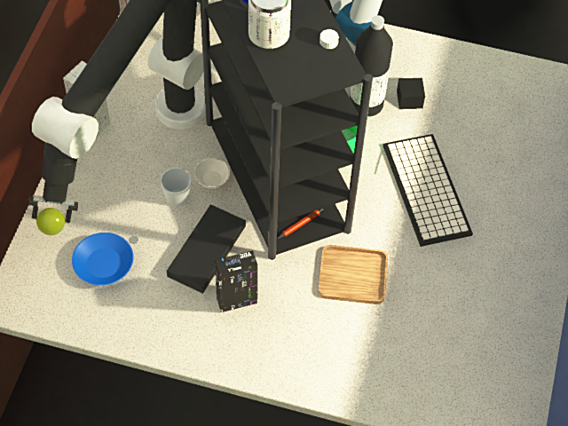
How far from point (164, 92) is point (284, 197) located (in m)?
0.467

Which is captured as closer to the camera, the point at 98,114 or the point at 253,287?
the point at 253,287

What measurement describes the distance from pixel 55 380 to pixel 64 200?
888mm

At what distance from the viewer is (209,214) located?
8.983 ft

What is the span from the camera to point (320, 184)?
264.6cm

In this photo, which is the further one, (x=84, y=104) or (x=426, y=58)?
(x=426, y=58)

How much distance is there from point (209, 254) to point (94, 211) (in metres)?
0.308

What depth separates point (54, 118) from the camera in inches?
96.59

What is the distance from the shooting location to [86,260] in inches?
105.94

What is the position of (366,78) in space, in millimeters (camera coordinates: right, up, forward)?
(162, 263, 2277)

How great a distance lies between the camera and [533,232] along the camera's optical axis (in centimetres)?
276.7

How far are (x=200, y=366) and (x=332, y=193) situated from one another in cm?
48.7

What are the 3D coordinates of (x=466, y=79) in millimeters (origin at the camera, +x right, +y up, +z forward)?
(473, 346, 3016)

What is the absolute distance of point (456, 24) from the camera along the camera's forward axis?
406.0 cm

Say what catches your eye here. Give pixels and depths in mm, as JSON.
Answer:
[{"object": "bottle", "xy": [374, 63], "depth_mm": 2767}, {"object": "plate", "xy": [102, 258], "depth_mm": 2695}]

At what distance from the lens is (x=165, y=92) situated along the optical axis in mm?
2855

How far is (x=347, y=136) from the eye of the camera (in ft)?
9.540
